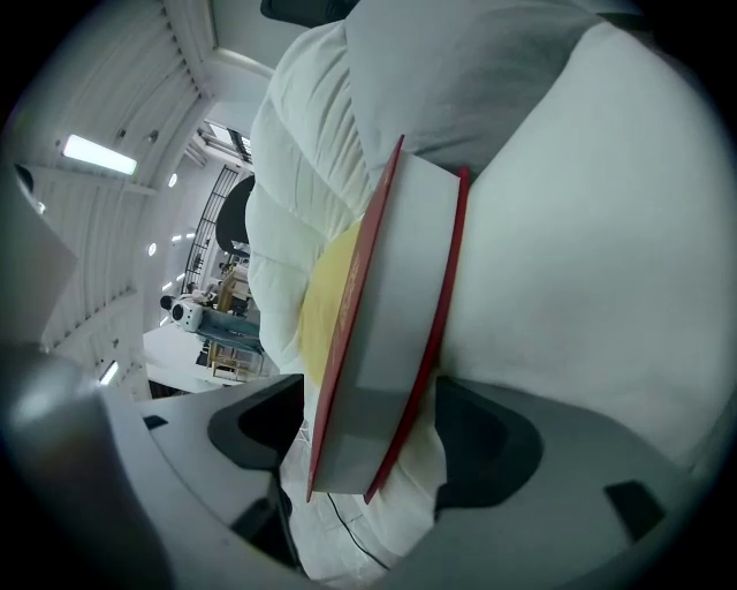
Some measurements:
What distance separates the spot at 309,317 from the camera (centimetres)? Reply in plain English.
Looking through the camera, the spot at 309,317 is about 40.6 centimetres away.
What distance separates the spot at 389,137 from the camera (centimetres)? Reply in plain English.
Looking through the camera, the spot at 389,137 is about 11.4 centimetres away.
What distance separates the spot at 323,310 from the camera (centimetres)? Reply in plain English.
Looking through the camera, the spot at 323,310 is about 33.7 centimetres away.
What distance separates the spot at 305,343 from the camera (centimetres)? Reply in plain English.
Looking through the camera, the spot at 305,343 is about 40.1 centimetres away.
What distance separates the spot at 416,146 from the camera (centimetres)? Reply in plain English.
Looking through the camera, the spot at 416,146 is about 10.0 centimetres away.
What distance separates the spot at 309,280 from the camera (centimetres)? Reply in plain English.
Looking through the camera, the spot at 309,280 is about 50.1 centimetres away.
